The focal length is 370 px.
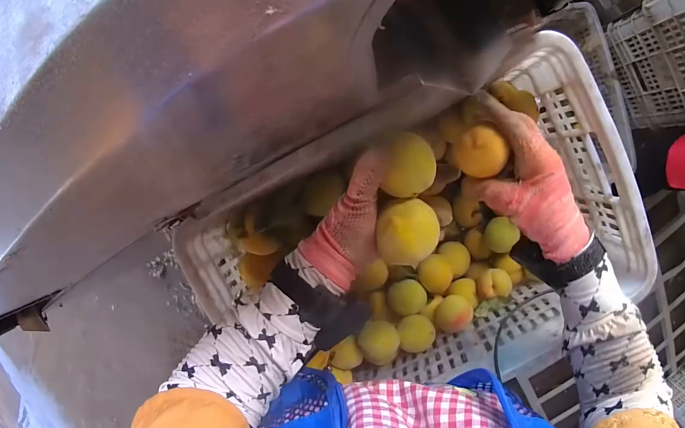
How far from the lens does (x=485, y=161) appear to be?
1.009 ft

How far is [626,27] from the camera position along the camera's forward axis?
0.687 m

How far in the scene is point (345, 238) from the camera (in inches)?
12.89

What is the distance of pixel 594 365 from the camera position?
276 mm

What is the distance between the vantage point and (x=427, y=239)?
32.6 cm

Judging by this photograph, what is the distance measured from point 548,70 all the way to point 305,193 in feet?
1.175

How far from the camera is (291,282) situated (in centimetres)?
33.2

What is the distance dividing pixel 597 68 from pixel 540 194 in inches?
37.03

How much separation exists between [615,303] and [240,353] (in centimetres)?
35.2

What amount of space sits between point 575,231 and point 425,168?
0.494 feet

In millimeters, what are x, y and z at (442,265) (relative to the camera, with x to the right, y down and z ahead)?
(151, 80, 545)

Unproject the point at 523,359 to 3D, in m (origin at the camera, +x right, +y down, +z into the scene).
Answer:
(0.210, 0.180, 0.377)

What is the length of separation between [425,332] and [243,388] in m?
0.297

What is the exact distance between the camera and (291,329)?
1.062ft

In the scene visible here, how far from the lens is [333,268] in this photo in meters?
0.335

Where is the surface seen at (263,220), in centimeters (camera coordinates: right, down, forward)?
(-9.6, 0.8, 43.9)

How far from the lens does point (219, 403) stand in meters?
0.246
